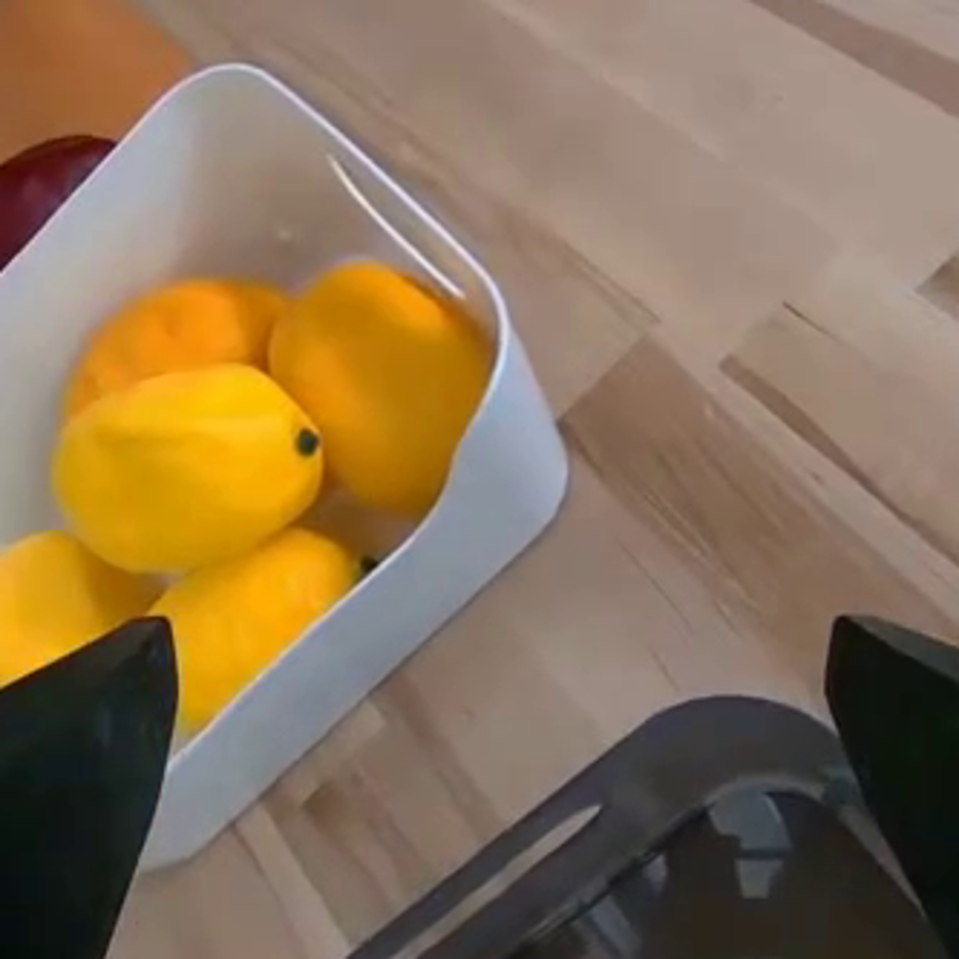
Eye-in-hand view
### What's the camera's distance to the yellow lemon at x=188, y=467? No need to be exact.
21 centimetres

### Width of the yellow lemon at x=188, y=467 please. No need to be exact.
4 centimetres

